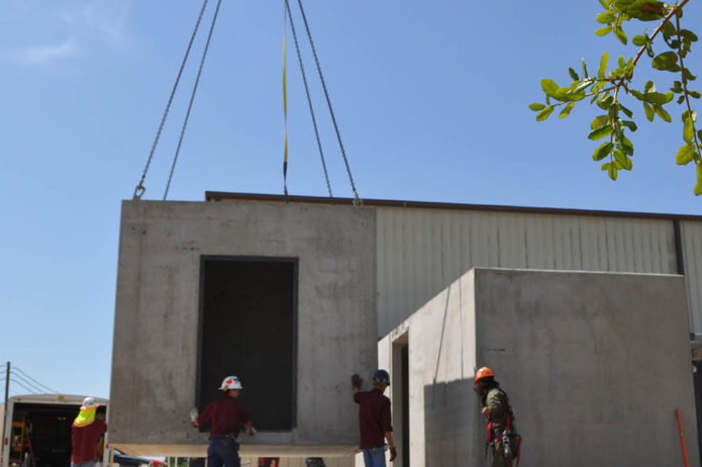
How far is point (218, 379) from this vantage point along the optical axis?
14.2 meters

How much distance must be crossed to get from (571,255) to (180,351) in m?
14.3

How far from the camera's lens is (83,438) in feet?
45.0

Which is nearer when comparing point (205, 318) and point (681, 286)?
point (681, 286)

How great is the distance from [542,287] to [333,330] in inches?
103

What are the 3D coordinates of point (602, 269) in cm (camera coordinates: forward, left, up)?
(2366, -615, -88)

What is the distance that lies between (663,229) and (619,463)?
46.4 ft

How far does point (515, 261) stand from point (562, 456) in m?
12.4

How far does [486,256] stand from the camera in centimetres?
2335

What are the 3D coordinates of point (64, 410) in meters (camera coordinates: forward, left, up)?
(23.81, 6.95, -4.29)

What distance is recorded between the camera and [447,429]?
12.5 meters

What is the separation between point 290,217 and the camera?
1214 cm

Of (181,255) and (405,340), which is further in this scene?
(405,340)

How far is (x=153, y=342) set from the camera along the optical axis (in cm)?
1178

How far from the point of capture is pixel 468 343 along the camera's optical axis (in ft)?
38.7

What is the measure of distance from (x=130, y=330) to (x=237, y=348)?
10.0 ft

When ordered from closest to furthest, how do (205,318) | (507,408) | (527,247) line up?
(507,408)
(205,318)
(527,247)

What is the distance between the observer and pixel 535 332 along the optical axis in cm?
1168

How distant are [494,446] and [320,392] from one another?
2.39 meters

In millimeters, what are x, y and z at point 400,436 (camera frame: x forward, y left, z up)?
(16293, -826, -3369)

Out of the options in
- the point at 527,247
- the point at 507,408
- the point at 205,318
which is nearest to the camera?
the point at 507,408

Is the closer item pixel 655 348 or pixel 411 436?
pixel 655 348

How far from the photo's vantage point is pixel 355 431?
38.9ft
